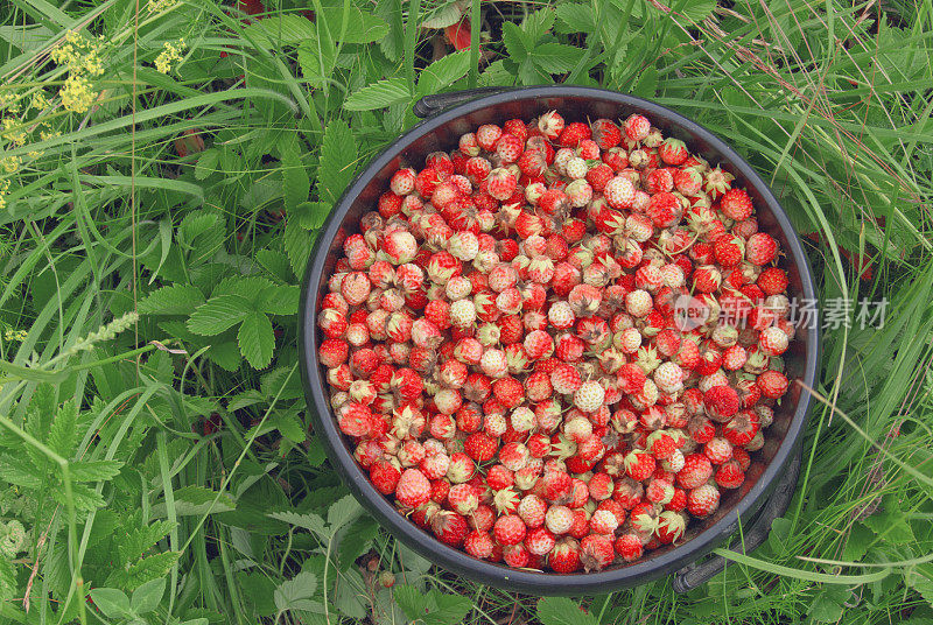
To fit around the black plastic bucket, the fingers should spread 229 mm.
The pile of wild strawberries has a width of 203 mm.
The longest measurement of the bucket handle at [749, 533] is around 82 mm.
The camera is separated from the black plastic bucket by 416 mm.
